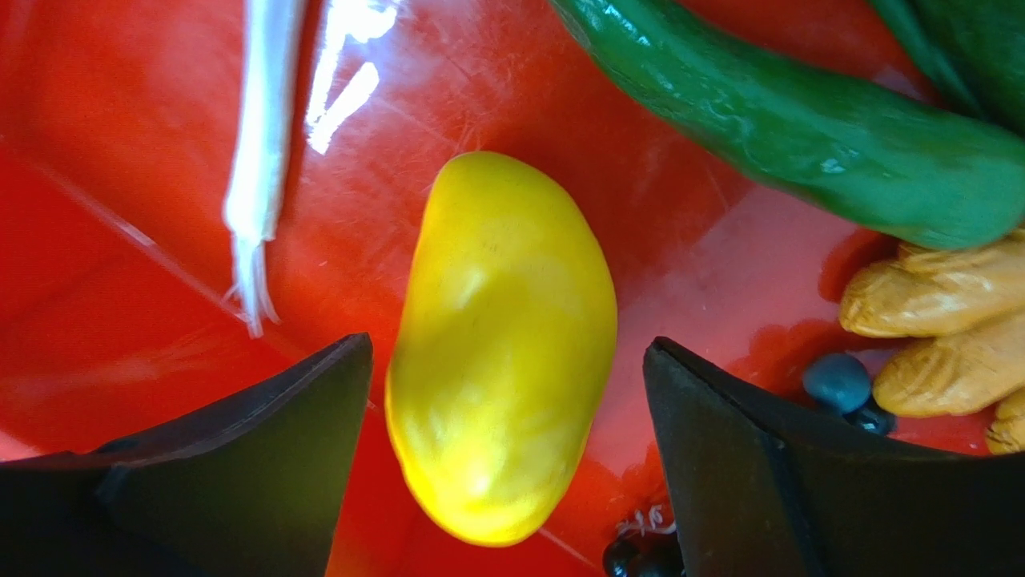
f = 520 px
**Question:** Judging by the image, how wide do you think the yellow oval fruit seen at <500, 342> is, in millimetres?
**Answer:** 55 millimetres

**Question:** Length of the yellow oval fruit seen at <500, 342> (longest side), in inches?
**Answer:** 3.7 inches

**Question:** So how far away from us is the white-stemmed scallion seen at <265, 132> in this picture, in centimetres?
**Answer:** 14.5 centimetres

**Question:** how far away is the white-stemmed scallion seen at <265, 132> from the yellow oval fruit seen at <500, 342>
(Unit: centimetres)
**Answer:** 9.1 centimetres

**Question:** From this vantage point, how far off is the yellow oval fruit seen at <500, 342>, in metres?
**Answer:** 0.120 metres

